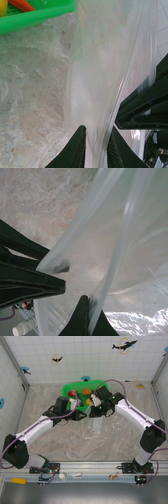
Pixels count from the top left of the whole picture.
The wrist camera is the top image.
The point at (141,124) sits 10 centimetres from the camera.
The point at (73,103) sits 31 centimetres from the camera.
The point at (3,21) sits 17 centimetres from the camera.
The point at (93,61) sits 33 centimetres from the camera.
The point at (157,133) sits 45 centimetres from the camera.
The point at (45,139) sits 25 centimetres from the camera.
